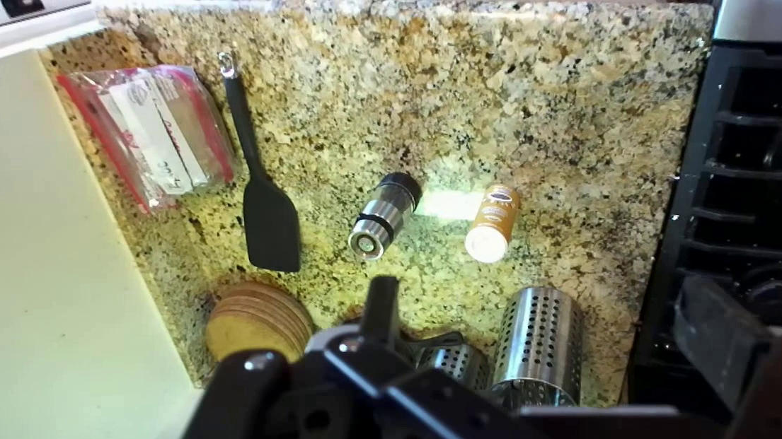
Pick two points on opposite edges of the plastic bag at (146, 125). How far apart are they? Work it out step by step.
Real size ≈ 15.6 cm
Opposite edges: (106, 152), (204, 89)
Size in pixels = √((204 − 106)² + (152 − 89)²) = 117 px
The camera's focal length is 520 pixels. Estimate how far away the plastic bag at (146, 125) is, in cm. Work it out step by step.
Depth = focal length × real size ÷ size in pixels = 520 × 15.6 ÷ 117 = 69.3 cm
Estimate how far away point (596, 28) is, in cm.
55.1
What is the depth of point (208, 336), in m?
0.900
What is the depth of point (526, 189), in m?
0.680
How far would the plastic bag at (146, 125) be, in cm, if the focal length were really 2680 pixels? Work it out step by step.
Depth = focal length × real size ÷ size in pixels = 2680 × 15.6 ÷ 117 = 357.3 cm
